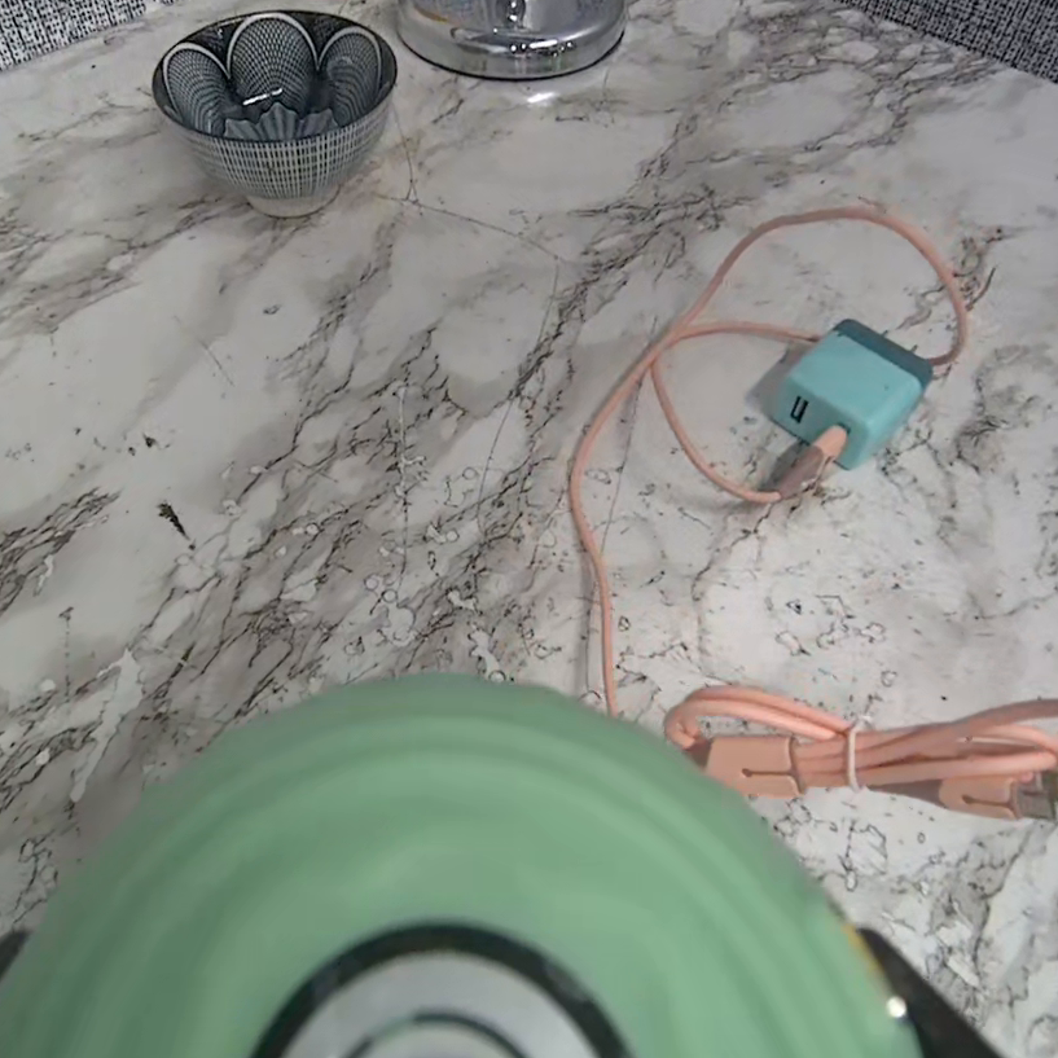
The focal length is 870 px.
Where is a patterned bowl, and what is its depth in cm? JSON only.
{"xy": [273, 87], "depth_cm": 44.0}
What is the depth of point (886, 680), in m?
0.278
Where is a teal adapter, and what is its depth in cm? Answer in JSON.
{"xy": [860, 383], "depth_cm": 32.2}
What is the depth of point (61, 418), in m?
0.346
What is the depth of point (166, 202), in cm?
43.2
